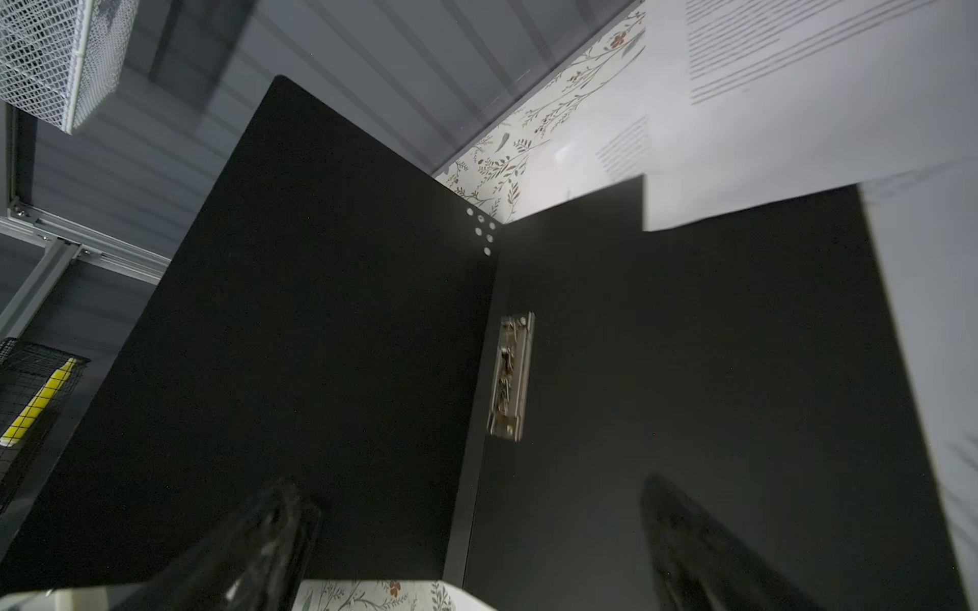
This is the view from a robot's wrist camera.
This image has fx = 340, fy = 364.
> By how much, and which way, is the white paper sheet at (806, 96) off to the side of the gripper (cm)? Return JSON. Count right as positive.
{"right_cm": 20.9}
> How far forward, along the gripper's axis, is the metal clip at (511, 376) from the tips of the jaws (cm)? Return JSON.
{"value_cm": 17.3}
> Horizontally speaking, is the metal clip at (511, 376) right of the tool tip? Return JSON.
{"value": true}
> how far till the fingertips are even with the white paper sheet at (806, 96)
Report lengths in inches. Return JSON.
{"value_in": 6.9}
